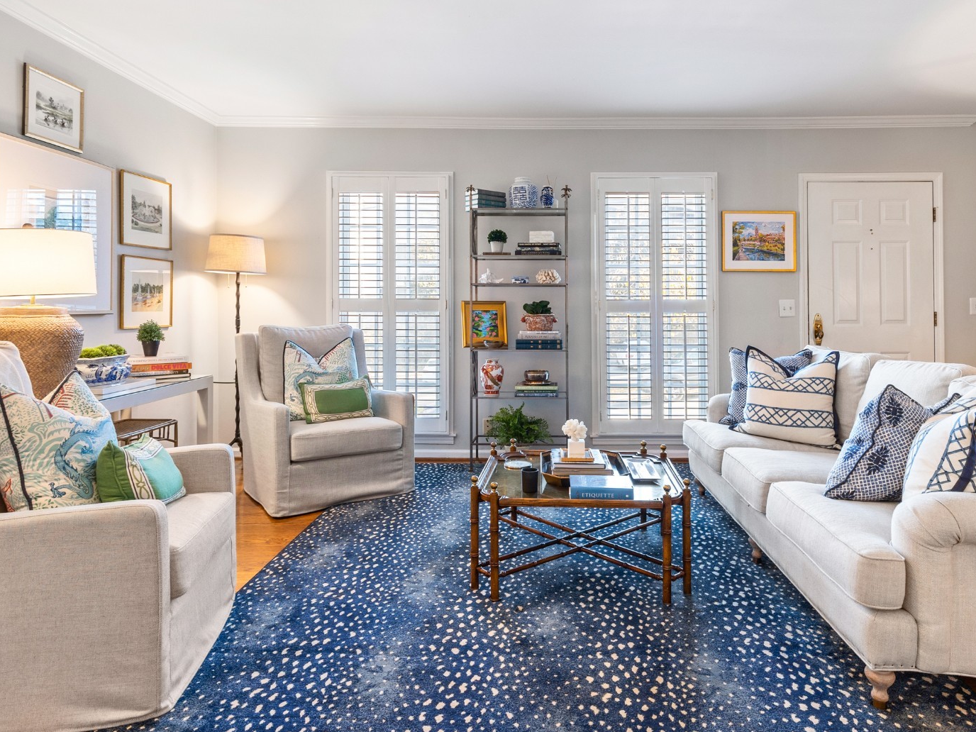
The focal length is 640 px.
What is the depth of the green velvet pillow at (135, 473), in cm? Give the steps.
Endpoints: (95, 476), (182, 477)
True size ≈ 25.3 cm
Apparent size = √((182 - 95)² + (477 - 476)²) = 87 px
Depth = focal length · true size / apparent size = 640 · 25.3 / 87 = 186.1 cm
